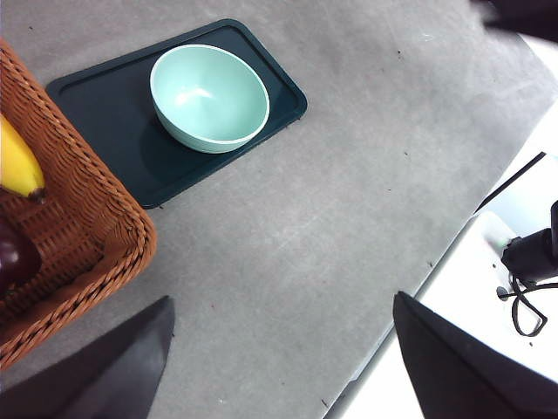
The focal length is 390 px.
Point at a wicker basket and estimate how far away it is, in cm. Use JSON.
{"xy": [93, 236], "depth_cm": 35.0}
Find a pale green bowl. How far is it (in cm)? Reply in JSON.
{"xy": [210, 96], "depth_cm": 46.7}
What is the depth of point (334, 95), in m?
0.555
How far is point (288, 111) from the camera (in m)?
0.510
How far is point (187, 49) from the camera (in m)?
0.424
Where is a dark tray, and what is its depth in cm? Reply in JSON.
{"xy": [105, 98], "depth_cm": 42.0}
